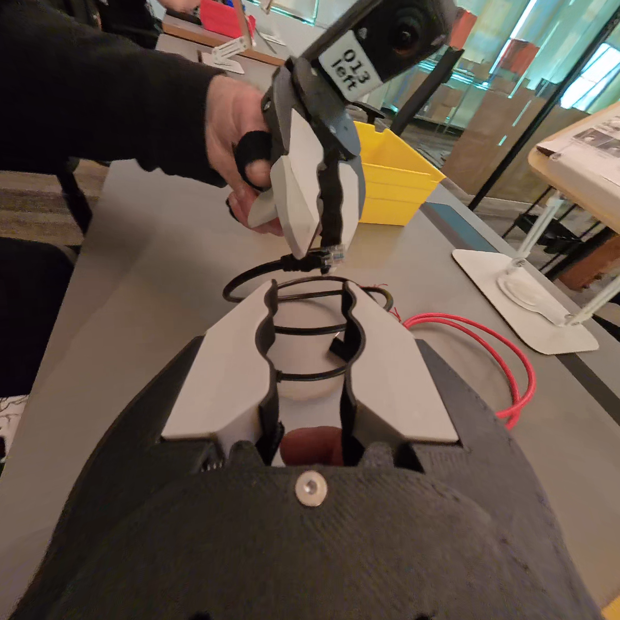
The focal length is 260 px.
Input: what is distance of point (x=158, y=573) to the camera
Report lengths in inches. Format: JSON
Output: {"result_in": 1.6}
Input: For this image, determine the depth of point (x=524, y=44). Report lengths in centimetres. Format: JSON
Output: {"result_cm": 395.4}
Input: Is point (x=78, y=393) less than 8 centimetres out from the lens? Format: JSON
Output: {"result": false}
